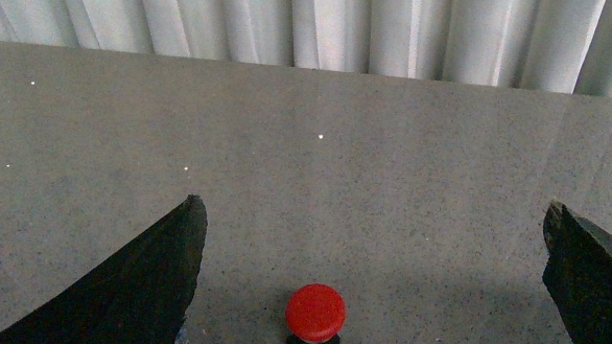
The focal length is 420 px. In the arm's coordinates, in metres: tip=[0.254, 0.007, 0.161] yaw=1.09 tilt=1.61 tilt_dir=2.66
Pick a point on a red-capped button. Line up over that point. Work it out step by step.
Red-capped button: pixel (315, 312)
Going straight down, the gripper lands: below the image
Error right in the image: about -0.015 m
Error up in the image: about 0.096 m
Image right, in the arm's axes = (cos(yaw), sin(yaw)) = (cos(1.09), sin(1.09)) = (0.462, 0.887)
Image up, in the arm's axes = (-sin(yaw), cos(yaw)) = (-0.887, 0.462)
Move = error right * image right + error up * image up = -0.015 * (0.462, 0.887) + 0.096 * (-0.887, 0.462) = (-0.092, 0.031) m
Goal = tip + move = (0.254, 0.007) + (-0.092, 0.031) = (0.162, 0.038) m
Length of the move = sqrt((-0.092)^2 + 0.031^2) = 0.097 m
Lined up already (within 0.02 m)? 0.097 >= 0.02, so no
